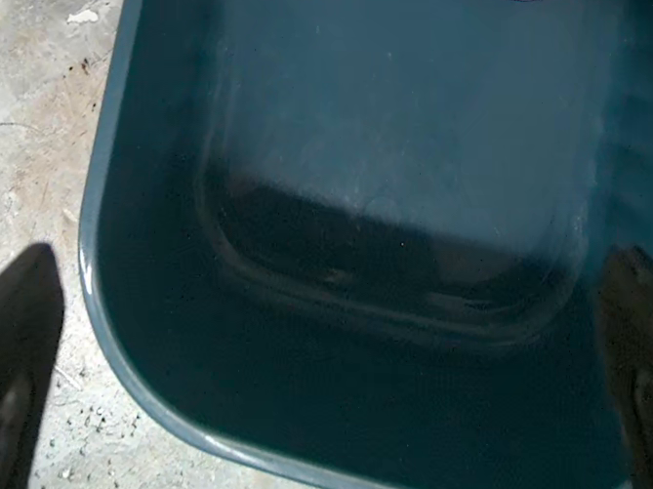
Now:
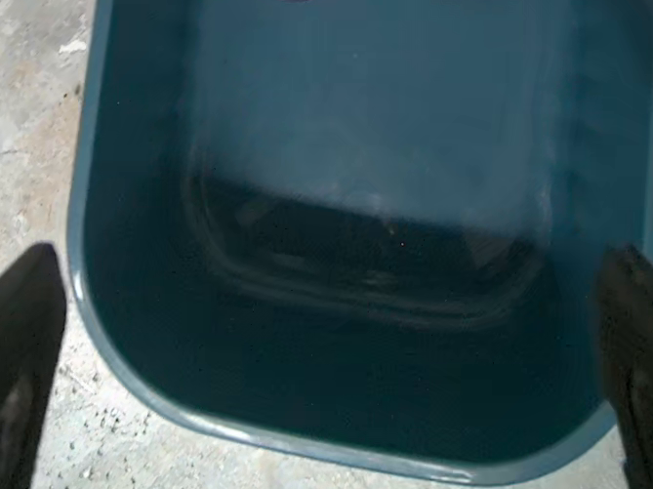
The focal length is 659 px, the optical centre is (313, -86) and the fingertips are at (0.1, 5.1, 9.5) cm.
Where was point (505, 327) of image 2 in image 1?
[530, 356]
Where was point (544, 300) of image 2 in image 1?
[574, 331]
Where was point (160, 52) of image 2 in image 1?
[184, 31]
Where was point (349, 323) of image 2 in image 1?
[365, 340]
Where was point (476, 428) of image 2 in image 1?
[495, 467]
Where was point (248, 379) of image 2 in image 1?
[253, 393]
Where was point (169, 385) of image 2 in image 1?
[171, 392]
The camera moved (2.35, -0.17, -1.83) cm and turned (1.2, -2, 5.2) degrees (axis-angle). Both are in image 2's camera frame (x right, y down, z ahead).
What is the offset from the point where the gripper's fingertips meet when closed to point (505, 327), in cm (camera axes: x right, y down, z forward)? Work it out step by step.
Match in image 1: (530, 356)
Lens distortion: small
Corrected for the turn = (530, 356) rotated by (-1.2, 2, -5.2) degrees = (600, 359)
Disparity in x = 600 − 505 = 95 px
Pixels from centre = 600 − 313 = 287 px
Depth = (focal length × move right − pixels from centre × move ahead) ÷ disparity = (659 × 2.35 − 287 × (-1.83)) ÷ 95 = (1548.65 − (-525.21)) ÷ 95 = 2073.86 ÷ 95 = 21.8 cm
Right of the camera ≈ 6.4 cm
Down from the camera ≈ 12.7 cm
From the fingertips = (right, down, depth) − fingertips = (6.4, 12.7, 21.8) − (0.1, 5.1, 9.5) = (6.3, 7.6, 12.3) cm
If I closed now, would that point be between the fingertips? no
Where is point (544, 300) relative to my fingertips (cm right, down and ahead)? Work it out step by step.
Match in image 1: (574, 331)
Lens distortion: small
Corrected for the turn = (574, 331) rotated by (-1.2, 2, -5.2) degrees = (643, 330)
Disparity in x = 643 − 544 = 99 px
Pixels from centre = 643 − 313 = 330 px
Depth = (focal length × move right − pixels from centre × move ahead) ÷ disparity = (659 × 2.35 − 330 × (-1.83)) ÷ 99 = (1548.65 − (-603.9)) ÷ 99 = 2152.55 ÷ 99 = 21.7 cm
Right of the camera ≈ 7.6 cm
Down from the camera ≈ 11.9 cm
From the fingertips = (right, down, depth) − fingertips = (7.6, 11.9, 21.7) − (0.1, 5.1, 9.5) = (7.5, 6.8, 12.2) cm
If I closed now, would that point be between the fingertips? no
